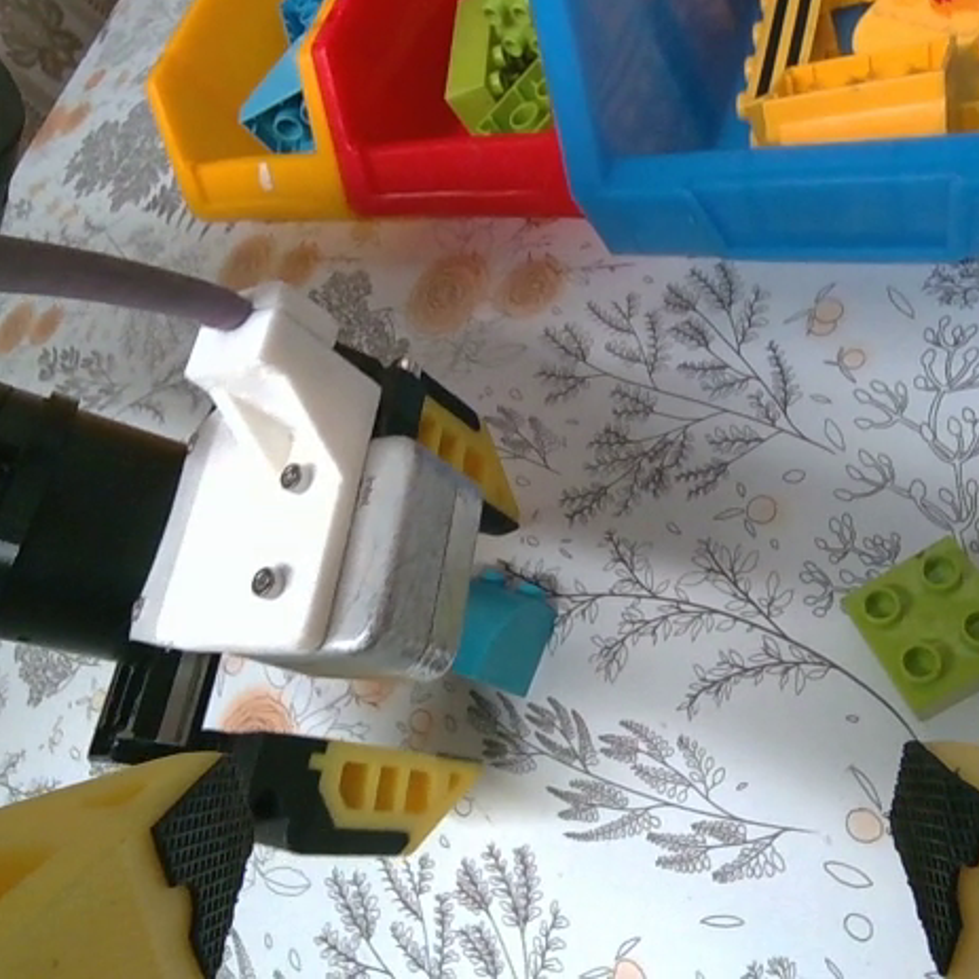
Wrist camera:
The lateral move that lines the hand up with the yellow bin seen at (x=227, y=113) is 16.6 centimetres left.
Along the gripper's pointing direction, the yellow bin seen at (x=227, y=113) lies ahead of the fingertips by 38.3 centimetres.
